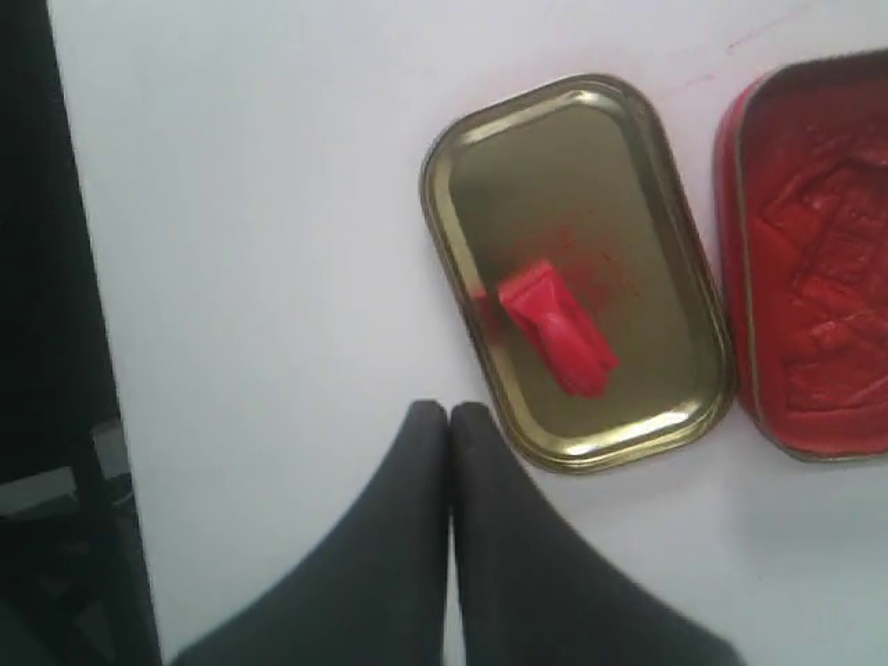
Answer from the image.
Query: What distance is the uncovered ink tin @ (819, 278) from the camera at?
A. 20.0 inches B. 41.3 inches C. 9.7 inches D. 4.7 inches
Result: C
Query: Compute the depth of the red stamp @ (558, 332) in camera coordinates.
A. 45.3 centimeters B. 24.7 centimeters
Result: B
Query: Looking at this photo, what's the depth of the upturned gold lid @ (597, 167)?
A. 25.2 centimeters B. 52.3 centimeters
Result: A
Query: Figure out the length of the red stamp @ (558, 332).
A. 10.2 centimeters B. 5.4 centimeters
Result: B
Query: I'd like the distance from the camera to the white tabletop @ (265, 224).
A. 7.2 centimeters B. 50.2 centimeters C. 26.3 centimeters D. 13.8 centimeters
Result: C
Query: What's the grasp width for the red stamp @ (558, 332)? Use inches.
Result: 0.9 inches
